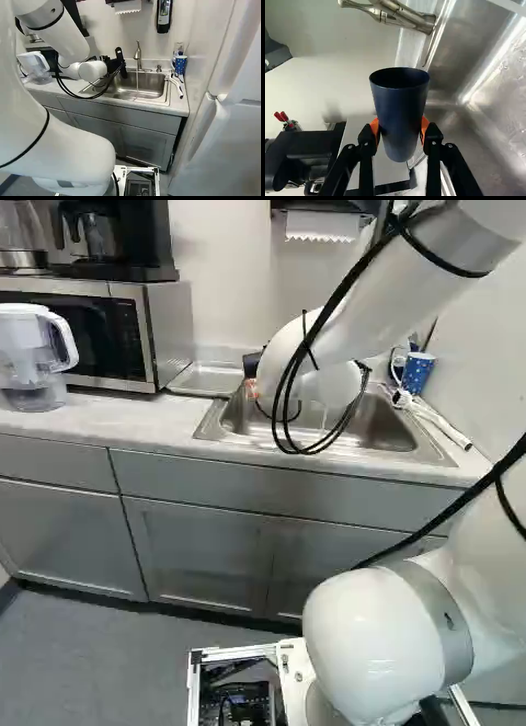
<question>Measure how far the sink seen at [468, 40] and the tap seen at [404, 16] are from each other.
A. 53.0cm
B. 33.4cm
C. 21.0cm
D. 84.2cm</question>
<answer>C.</answer>
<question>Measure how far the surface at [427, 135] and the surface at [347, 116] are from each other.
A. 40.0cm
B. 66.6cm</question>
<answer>B.</answer>
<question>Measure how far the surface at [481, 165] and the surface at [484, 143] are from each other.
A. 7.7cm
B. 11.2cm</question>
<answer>A.</answer>
